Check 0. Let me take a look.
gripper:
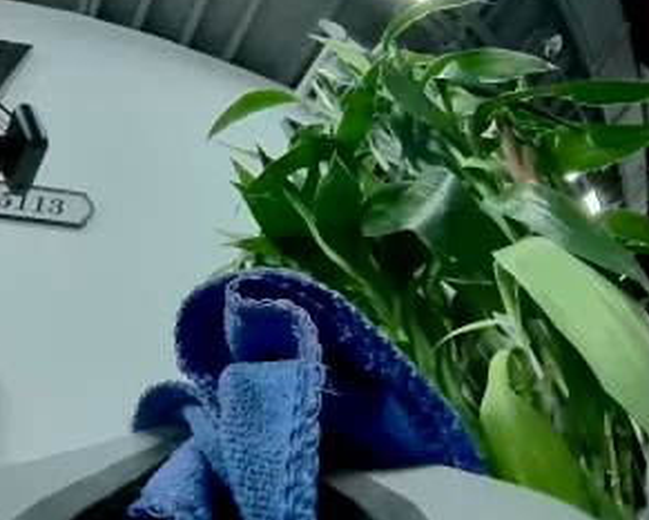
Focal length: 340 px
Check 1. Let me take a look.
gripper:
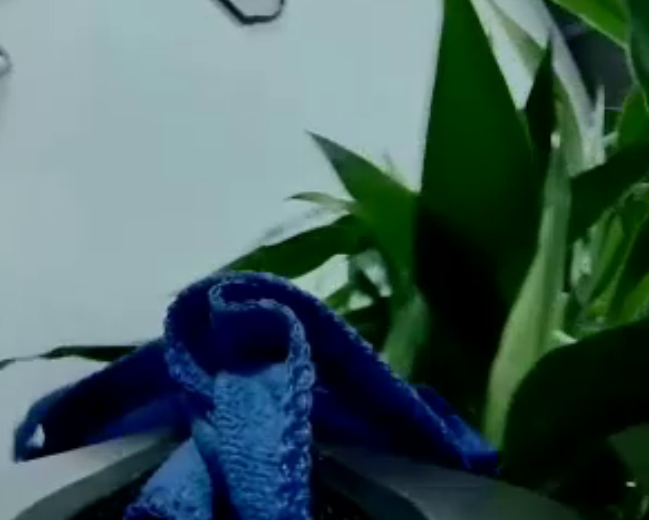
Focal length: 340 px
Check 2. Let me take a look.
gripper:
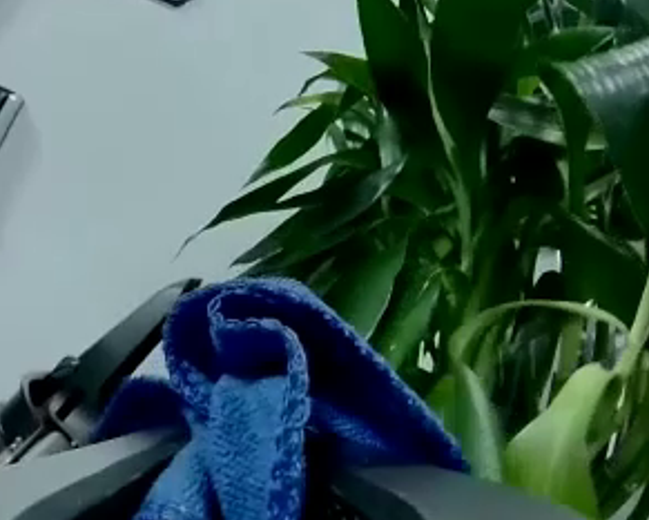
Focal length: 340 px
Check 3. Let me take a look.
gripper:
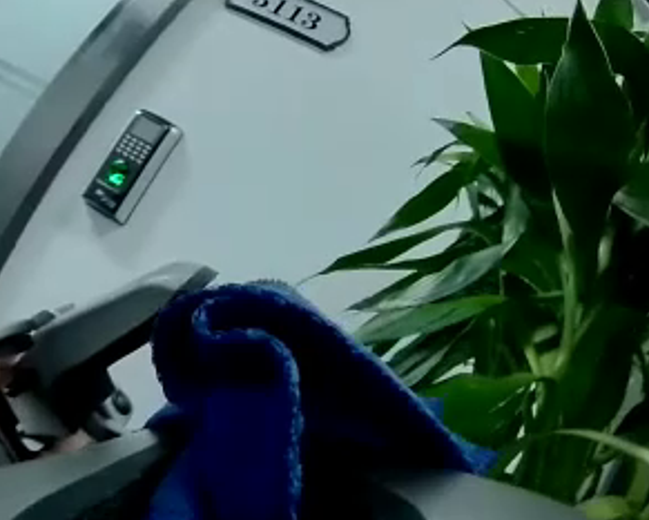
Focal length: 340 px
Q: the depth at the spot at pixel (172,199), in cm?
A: 49.6
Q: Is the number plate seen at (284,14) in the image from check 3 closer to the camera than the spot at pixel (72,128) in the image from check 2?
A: No
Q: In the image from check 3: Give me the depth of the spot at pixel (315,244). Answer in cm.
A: 54.3
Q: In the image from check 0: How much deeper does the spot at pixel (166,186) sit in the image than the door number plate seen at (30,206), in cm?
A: 28.4
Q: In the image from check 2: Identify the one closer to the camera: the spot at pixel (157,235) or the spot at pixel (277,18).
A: spot at pixel (157,235)
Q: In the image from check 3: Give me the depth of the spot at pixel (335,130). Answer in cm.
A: 57.6
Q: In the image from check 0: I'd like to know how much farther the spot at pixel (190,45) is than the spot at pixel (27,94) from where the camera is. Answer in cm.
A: 98.9
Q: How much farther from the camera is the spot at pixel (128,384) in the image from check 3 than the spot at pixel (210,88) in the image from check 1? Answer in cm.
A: 6.8
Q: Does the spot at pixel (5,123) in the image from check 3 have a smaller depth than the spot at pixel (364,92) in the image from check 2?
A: No
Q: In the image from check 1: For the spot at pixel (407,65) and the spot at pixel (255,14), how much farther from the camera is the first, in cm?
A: 16.5
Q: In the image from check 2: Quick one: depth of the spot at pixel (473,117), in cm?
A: 24.3
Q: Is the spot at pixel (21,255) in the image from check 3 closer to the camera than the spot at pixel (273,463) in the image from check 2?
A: No
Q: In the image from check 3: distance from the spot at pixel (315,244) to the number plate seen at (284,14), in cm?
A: 46.2
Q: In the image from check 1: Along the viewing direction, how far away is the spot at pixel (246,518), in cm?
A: 6.8
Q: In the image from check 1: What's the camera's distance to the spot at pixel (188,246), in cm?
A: 37.3
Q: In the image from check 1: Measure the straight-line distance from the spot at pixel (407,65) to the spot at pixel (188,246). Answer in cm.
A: 49.6
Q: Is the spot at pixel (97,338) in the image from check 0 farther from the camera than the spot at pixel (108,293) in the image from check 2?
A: Yes
